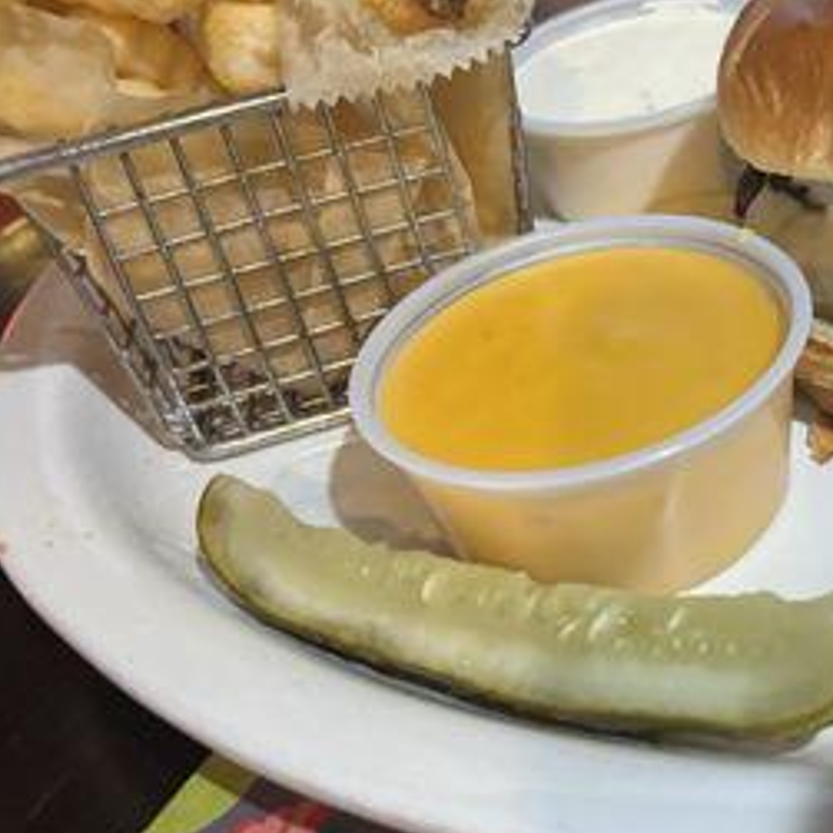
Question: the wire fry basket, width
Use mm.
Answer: 85

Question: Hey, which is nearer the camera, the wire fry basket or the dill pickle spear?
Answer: dill pickle spear

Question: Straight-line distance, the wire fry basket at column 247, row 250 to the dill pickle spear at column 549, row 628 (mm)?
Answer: 105

